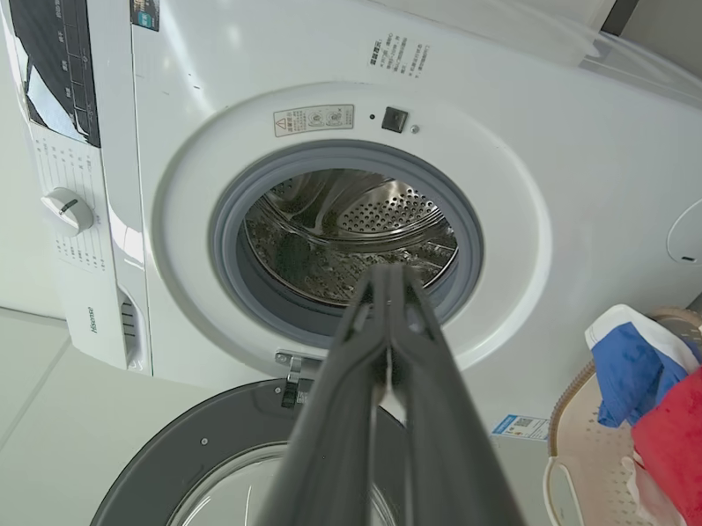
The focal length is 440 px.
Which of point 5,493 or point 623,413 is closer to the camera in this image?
point 623,413

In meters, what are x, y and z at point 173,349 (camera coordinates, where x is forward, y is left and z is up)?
(0.656, 0.258, -0.126)

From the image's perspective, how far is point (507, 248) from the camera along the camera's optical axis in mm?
520

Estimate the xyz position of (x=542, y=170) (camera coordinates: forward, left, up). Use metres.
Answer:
(0.431, -0.194, 0.095)

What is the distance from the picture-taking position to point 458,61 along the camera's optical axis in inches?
14.51

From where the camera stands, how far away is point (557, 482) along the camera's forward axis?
55.9 cm

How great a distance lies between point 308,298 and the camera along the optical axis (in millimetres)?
721

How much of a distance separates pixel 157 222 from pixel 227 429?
0.959 feet

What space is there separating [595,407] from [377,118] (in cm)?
48.7

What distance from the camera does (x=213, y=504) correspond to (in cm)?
55.6

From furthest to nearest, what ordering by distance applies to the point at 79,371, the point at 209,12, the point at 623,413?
the point at 79,371 > the point at 623,413 > the point at 209,12

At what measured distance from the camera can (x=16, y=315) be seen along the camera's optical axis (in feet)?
5.242

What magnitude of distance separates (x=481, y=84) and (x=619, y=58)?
26.5 centimetres

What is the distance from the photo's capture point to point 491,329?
612mm

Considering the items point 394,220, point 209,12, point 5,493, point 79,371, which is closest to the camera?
point 209,12

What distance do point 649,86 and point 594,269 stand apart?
0.217 meters

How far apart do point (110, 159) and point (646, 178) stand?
55.6 centimetres

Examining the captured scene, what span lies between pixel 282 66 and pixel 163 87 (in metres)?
0.114

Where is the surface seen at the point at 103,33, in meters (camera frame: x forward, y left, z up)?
(0.381, 0.212, 0.197)

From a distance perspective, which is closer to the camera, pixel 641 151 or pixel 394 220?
pixel 641 151

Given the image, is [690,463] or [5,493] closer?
[690,463]

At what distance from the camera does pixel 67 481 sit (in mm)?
1224

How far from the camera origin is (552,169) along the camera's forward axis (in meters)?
0.429
